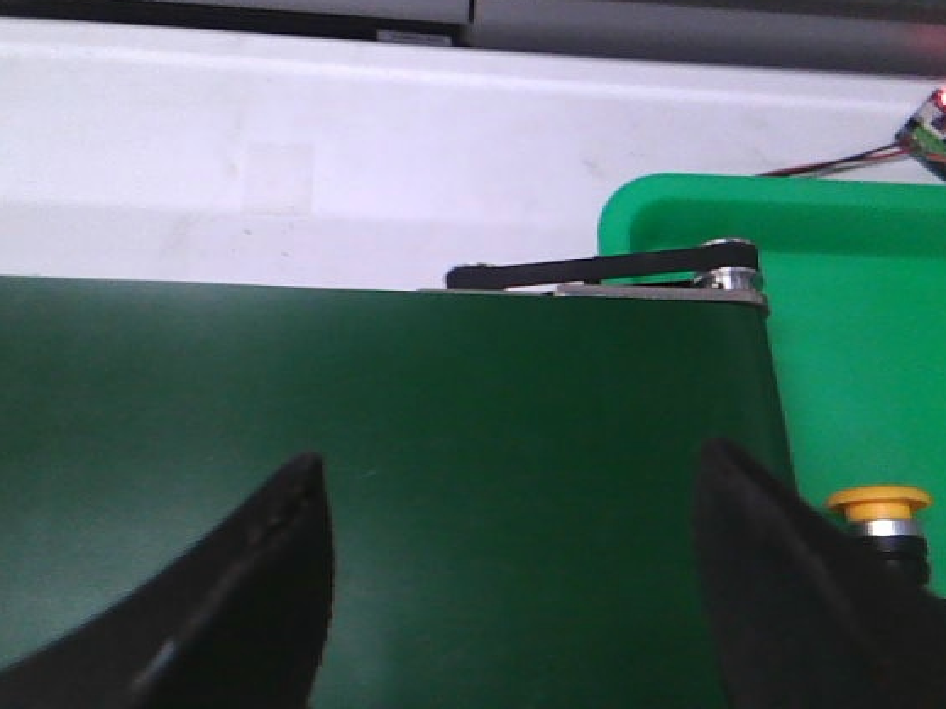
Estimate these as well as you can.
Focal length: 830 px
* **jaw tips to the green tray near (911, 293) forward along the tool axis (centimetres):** 27.0
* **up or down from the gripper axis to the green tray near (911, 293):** down
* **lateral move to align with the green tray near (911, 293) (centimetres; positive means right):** +18.5
